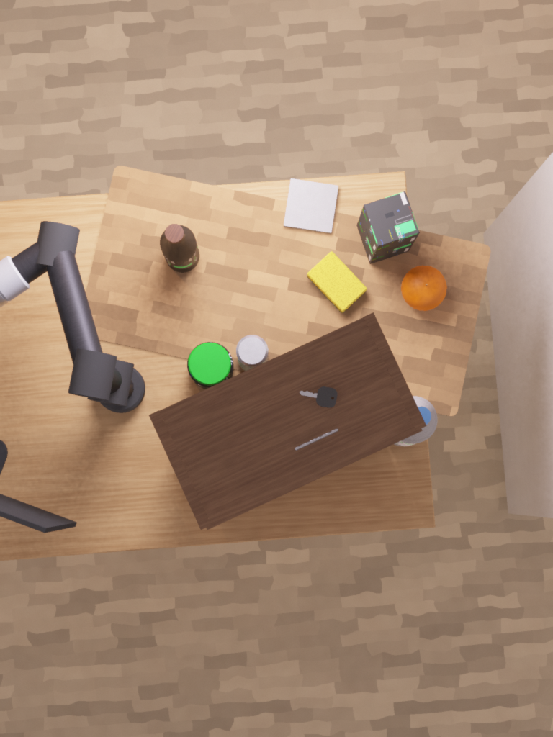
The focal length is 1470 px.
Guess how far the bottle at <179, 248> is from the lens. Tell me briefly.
It's 2.40 meters away.

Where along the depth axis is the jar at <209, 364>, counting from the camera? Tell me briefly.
It's 2.47 meters away.

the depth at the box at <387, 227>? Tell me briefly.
The depth is 2.39 meters.

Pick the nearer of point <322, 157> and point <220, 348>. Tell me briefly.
Point <220, 348>.

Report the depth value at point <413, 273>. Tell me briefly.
The camera is 2.51 meters from point <413, 273>.

